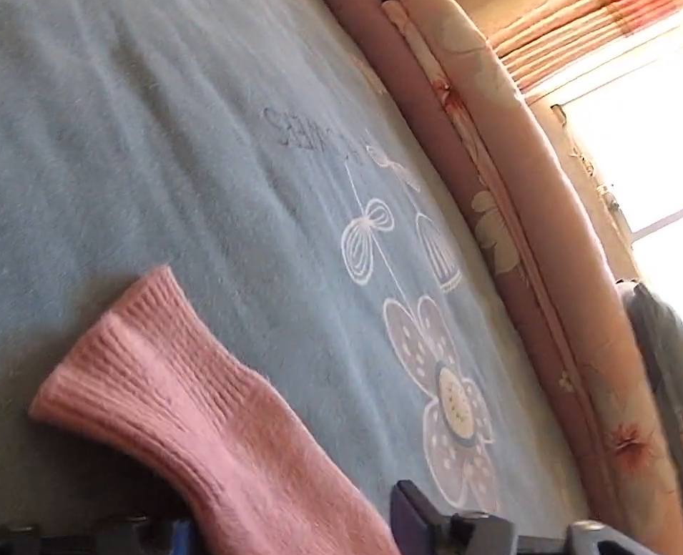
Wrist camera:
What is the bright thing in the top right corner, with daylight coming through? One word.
Window
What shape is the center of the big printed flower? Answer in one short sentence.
The flower's center is a rounded oval.
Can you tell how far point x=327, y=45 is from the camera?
It's roughly 60.3cm from the lens.
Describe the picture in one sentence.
A pink ribbed knitted item lies on blue fabric with a white floral design, beside a padded floral-patterned edge and a bright window, with dark gripper parts along the bottom.
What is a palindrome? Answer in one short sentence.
A palindrome is a word or phrase that reads the same forwards and backwards.
